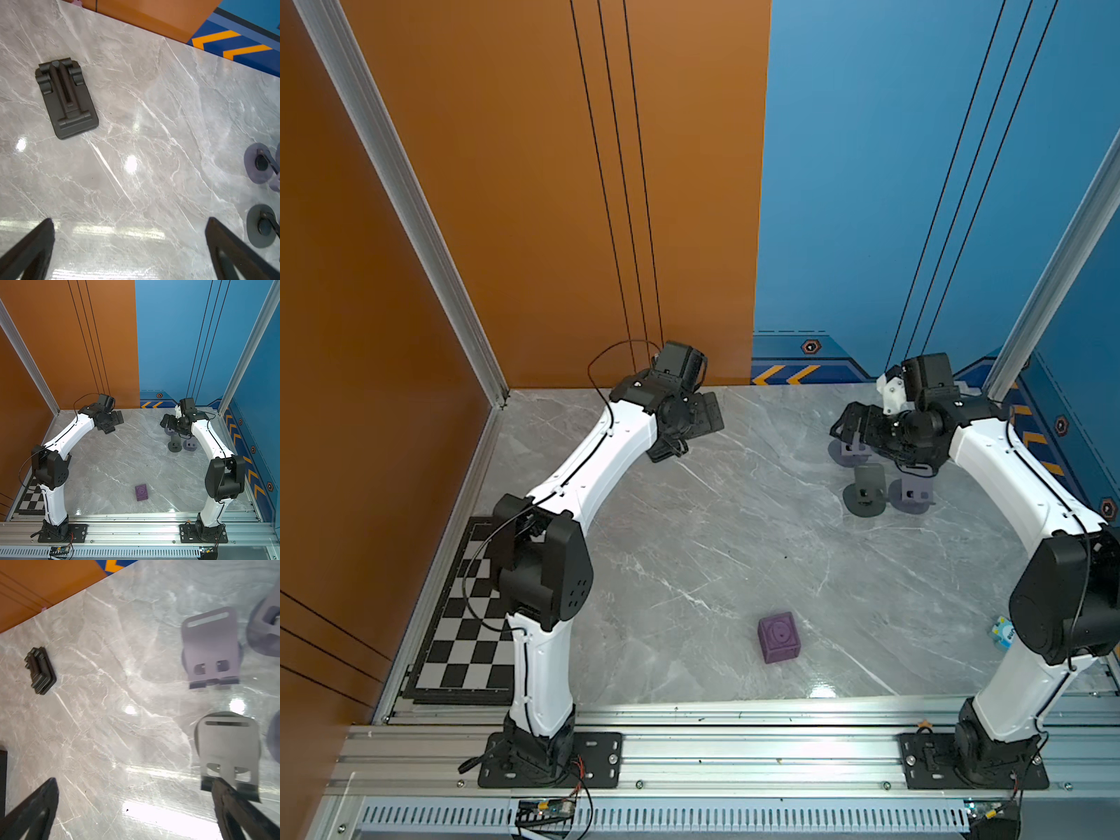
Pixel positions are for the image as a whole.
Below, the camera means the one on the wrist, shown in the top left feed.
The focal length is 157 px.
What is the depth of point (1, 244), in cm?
21.9
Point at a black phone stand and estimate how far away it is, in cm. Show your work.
Pixel: (65, 99)
Edges: (45, 104), (87, 89)
Span in pixels = sqrt((87 - 45)**2 + (104 - 89)**2) = 45 px
True span ~ 6.6 cm
Distance from the camera = focal length * true span / span in pixels = 157 * 6.6 / 45 = 23.0 cm
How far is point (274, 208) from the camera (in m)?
0.347
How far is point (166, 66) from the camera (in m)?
0.317
